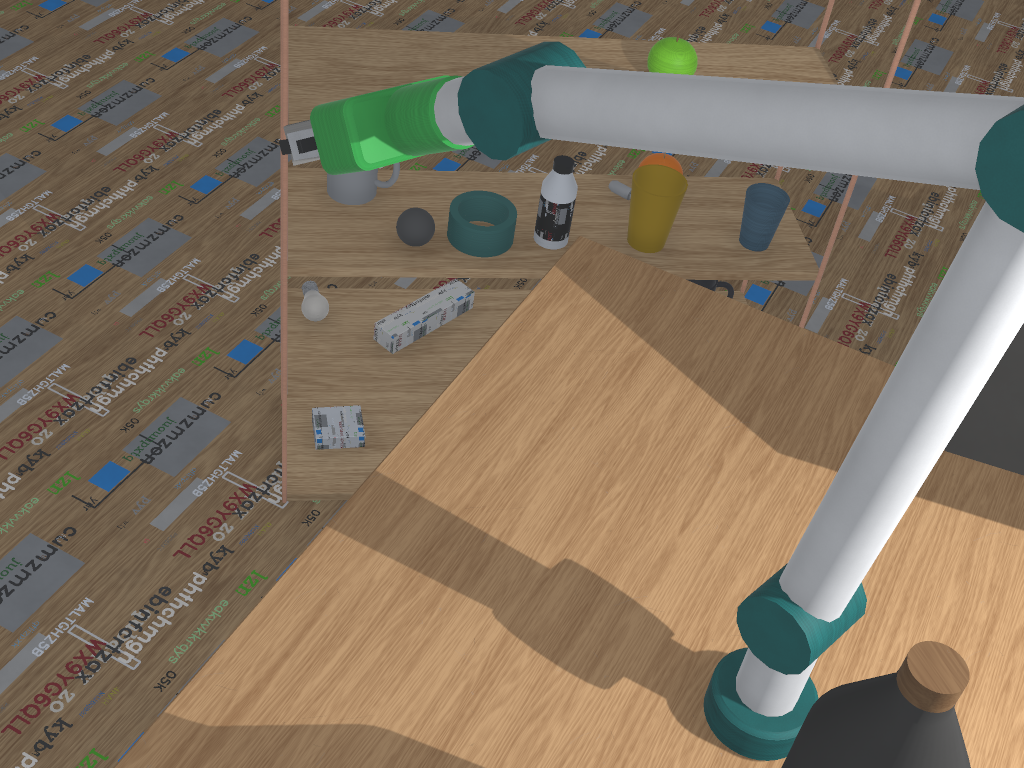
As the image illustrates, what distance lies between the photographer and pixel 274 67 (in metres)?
3.21

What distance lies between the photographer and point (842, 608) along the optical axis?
851 millimetres

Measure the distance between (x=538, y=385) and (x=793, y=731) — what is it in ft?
1.32

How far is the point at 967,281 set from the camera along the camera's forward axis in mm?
655

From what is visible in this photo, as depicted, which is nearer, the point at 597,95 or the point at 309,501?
the point at 597,95

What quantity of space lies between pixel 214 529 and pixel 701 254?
35.38 inches

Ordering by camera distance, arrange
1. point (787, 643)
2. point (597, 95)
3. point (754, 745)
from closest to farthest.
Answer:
point (597, 95) → point (787, 643) → point (754, 745)

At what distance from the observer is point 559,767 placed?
92.1cm

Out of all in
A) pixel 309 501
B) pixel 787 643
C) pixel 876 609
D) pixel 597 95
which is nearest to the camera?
pixel 597 95

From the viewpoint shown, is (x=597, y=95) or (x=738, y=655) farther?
(x=738, y=655)

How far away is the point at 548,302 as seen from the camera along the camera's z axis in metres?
1.28

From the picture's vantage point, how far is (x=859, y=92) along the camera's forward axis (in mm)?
671

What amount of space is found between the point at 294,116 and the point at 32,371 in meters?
0.93

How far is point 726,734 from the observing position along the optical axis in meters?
0.94

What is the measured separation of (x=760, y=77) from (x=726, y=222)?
245 mm

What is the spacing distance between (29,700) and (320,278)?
1.05m

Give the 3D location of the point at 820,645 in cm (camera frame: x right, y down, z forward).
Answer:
(19.8, 16.7, 85.2)

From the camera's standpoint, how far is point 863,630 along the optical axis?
40.94 inches

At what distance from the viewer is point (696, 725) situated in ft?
3.15

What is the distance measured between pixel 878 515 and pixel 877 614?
0.31m

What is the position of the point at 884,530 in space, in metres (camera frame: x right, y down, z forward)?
(0.220, 0.086, 0.785)

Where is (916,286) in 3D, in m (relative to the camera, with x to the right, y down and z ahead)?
(0.874, -0.211, 2.876)

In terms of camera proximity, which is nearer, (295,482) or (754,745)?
(754,745)
